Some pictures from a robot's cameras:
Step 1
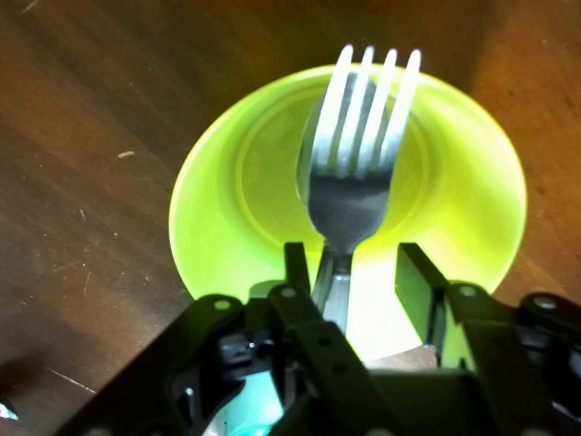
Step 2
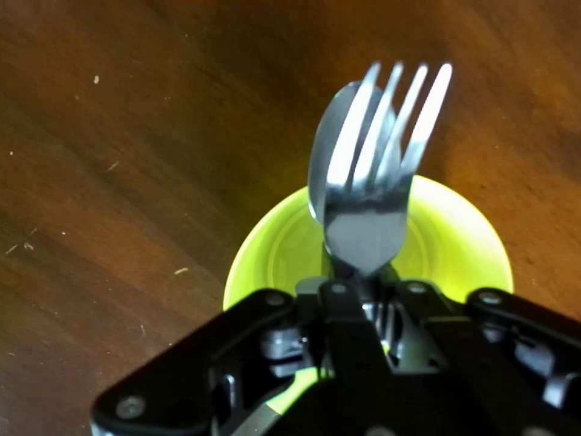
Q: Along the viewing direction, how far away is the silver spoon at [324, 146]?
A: It's 16.5 centimetres away.
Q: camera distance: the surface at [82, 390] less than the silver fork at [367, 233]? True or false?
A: false
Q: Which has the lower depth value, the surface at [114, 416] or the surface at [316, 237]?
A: The surface at [114, 416] is closer.
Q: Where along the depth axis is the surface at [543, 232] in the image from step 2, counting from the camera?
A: Roughly 22.9 centimetres.
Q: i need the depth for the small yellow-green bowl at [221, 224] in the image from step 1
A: Approximately 19.1 centimetres.
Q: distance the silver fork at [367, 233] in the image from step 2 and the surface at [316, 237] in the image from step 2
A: The distance is about 7.1 centimetres.
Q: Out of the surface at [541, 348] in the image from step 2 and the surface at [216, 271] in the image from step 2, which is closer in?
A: The surface at [541, 348] in the image from step 2 is nearer the lens.
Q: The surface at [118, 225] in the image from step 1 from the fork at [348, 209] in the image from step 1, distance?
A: Best guess: 10.9 centimetres.
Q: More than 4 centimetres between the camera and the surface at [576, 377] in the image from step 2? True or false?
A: true
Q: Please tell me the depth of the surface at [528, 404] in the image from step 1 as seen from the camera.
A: Somewhere near 7.7 centimetres.
